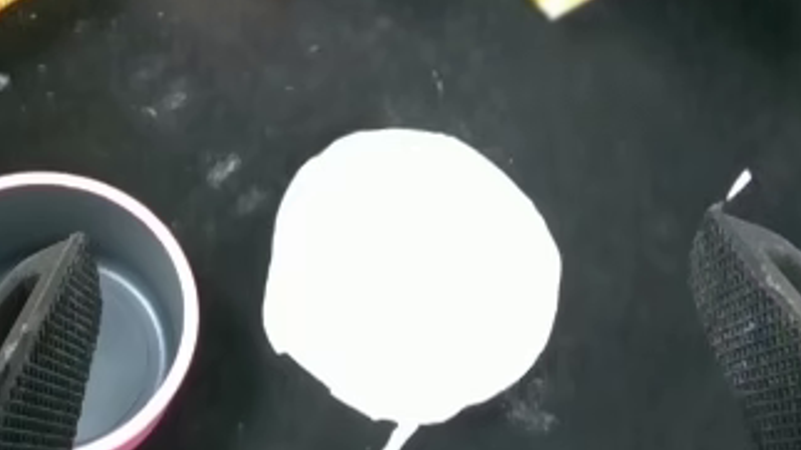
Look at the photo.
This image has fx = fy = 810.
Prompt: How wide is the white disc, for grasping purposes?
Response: 104 millimetres

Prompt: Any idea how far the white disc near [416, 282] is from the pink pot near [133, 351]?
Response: 101 millimetres

